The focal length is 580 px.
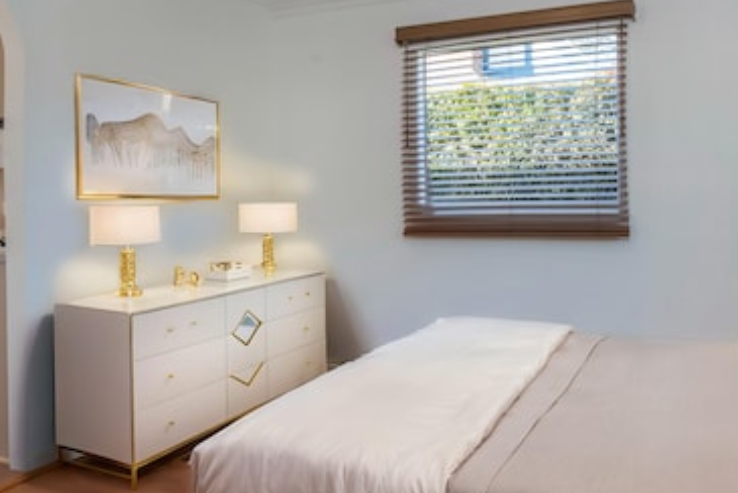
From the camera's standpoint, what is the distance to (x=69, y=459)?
3.23 meters

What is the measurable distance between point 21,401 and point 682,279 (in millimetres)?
3361

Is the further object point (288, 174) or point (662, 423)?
point (288, 174)

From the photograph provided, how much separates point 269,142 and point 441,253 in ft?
5.08

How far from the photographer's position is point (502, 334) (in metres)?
2.70

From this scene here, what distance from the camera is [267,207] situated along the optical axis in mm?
3847

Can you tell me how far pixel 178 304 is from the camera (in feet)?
10.1

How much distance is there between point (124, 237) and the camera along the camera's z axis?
3053 mm

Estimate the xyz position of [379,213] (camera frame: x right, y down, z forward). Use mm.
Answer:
(90, -235, 3998)

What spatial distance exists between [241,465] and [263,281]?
1895 millimetres

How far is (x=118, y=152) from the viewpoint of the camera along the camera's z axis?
3413 millimetres

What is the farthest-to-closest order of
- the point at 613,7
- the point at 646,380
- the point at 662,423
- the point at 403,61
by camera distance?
1. the point at 403,61
2. the point at 613,7
3. the point at 646,380
4. the point at 662,423

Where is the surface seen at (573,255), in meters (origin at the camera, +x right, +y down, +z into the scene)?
(1.22, 0.06, 3.33)

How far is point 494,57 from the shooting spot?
3.48 metres

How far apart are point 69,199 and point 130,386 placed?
102 centimetres

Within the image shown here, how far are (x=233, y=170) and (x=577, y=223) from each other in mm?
2333

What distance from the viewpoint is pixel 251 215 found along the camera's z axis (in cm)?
386

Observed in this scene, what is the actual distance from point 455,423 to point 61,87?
102 inches

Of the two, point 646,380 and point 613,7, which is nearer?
point 646,380

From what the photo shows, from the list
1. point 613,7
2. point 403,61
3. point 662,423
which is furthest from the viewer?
point 403,61

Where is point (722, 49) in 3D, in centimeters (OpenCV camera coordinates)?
(192, -107, 281)

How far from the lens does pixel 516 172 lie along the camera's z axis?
3.47m
